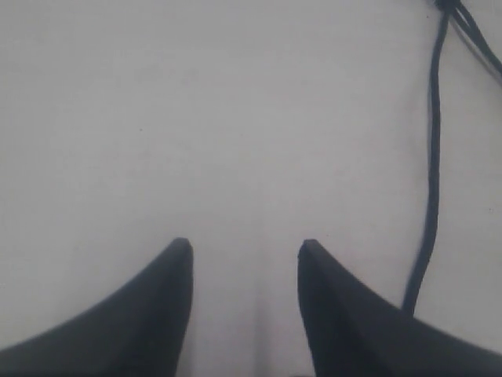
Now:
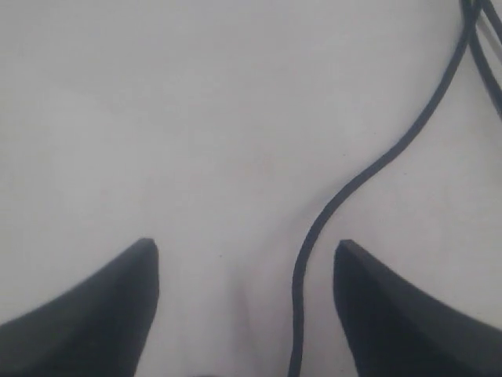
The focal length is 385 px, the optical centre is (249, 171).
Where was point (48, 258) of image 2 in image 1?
[89, 95]
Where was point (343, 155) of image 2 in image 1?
[356, 100]
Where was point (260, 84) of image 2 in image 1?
[299, 39]
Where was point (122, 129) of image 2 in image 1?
[181, 32]
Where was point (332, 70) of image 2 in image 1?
[356, 48]
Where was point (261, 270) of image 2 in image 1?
[277, 154]
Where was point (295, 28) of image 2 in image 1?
[332, 17]
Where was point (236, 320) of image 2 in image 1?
[249, 182]
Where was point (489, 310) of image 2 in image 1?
[454, 225]
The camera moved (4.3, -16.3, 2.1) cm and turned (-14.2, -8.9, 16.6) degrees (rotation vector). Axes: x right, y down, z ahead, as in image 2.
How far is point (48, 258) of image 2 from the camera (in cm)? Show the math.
Match in image 1: (89, 95)
Lens distortion: small
Corrected for the turn = (89, 95) rotated by (14.2, 8.9, -16.6) degrees = (118, 40)
Parallax in y = 40 - 258 = -218 px
Pixels from centre = 40 - 171 = -131 px
Depth = (focal length × move down - pixels from centre × move ahead) / parallax = (385 × (-16.3) - (-131) × 2.1) / (-218) = (-6275.5 - (-275.1)) / (-218) = -6000.4 / (-218) = 27.5 cm
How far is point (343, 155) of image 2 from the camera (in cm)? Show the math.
Match in image 1: (356, 100)
Lens distortion: small
Corrected for the turn = (356, 100) rotated by (14.2, 8.9, -16.6) degrees = (393, -55)
Parallax in y = -55 - 155 = -210 px
Pixels from centre = -55 - 171 = -226 px
Depth = (focal length × move down - pixels from centre × move ahead) / parallax = (385 × (-16.3) - (-226) × 2.1) / (-210) = (-6275.5 - (-474.6)) / (-210) = -5800.9 / (-210) = 27.6 cm
